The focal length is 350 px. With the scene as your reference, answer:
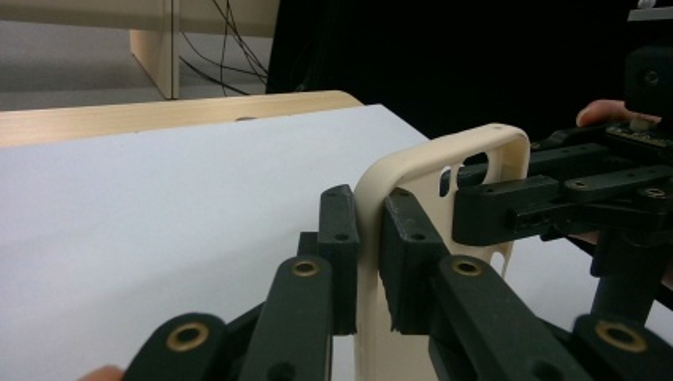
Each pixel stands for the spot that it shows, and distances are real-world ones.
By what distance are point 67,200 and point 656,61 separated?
39.3 centimetres

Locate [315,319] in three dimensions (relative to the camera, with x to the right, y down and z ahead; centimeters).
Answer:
(-0.3, 2.1, 5.6)

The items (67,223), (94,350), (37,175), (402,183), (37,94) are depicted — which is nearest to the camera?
(402,183)

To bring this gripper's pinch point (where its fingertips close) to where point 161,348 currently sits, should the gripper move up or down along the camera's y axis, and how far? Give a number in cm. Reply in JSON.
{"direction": "down", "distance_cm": 1.7}

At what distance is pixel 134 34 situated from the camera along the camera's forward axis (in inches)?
71.78

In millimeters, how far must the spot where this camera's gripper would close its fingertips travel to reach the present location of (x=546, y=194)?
74

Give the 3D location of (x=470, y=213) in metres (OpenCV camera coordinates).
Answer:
(0.047, 0.008, 0.121)

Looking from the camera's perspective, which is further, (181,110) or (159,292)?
(181,110)

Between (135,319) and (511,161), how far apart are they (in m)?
0.241

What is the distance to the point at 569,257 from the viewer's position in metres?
0.413

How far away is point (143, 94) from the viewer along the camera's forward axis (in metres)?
1.661

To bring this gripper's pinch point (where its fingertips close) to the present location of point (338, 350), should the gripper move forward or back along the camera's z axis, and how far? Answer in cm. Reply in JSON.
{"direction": "forward", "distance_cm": 13.5}

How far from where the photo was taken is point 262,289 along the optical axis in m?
0.269

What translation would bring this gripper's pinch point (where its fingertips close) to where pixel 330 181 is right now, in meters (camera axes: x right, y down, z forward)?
(-0.016, -0.018, 0.289)

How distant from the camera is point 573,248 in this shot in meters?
0.430

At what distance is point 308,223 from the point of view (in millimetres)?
341

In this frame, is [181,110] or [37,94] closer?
[181,110]

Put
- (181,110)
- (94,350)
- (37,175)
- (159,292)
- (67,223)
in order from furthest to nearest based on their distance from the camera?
(181,110) → (37,175) → (67,223) → (159,292) → (94,350)

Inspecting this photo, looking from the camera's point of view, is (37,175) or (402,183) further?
(37,175)

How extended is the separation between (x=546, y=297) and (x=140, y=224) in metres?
0.394

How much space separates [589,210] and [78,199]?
34.5 centimetres

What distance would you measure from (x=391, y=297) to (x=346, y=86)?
144.1 centimetres

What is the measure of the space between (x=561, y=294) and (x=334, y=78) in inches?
51.21

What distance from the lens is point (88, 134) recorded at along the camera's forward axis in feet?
1.236

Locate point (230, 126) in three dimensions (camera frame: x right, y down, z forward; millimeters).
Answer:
(-132, -81, 430)

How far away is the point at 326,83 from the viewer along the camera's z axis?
1.497 meters

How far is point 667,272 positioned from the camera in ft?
0.631
